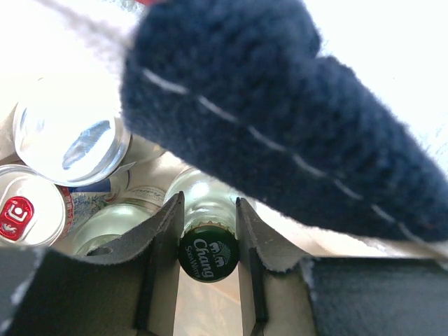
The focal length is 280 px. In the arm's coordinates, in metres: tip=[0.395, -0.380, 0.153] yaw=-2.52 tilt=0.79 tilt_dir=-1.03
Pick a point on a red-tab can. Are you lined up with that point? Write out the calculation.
Red-tab can: at (40, 210)
Going straight down, the gripper lands at: (212, 202)
Gap right in the image ~ -0.094 m
Gap up in the image ~ -0.005 m
Image right, in the arm's axes = (cos(yaw), sin(yaw)) = (cos(-2.52), sin(-2.52)) = (-0.813, -0.582)
Image up, in the arm's axes = (-sin(yaw), cos(yaw)) = (0.582, -0.813)
Move = gap right * image right + gap up * image up = -0.094 * (-0.813, -0.582) + (-0.005) * (0.582, -0.813) = (0.074, 0.059) m
New position = tip + move = (0.395, -0.380) + (0.074, 0.059) = (0.469, -0.321) m
Distance to move = sqrt(0.074**2 + 0.059**2) = 0.095 m
Lined up (within 0.02 m)? 0.095 >= 0.02, so no
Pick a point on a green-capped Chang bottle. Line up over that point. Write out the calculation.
Green-capped Chang bottle: at (208, 253)
Going straight down, the gripper lands at: (212, 202)
Gap right in the image ~ -0.002 m
Gap up in the image ~ -0.015 m
Image right, in the arm's axes = (cos(yaw), sin(yaw)) = (cos(-2.52), sin(-2.52)) = (-0.813, -0.582)
Image up, in the arm's axes = (-sin(yaw), cos(yaw)) = (0.582, -0.813)
Move = gap right * image right + gap up * image up = -0.002 * (-0.813, -0.582) + (-0.015) * (0.582, -0.813) = (-0.007, 0.013) m
New position = tip + move = (0.395, -0.380) + (-0.007, 0.013) = (0.388, -0.367) m
Distance to move = sqrt((-0.007)**2 + 0.013**2) = 0.015 m
Lined up to begin with (within 0.02 m)? 0.015 < 0.02, so yes
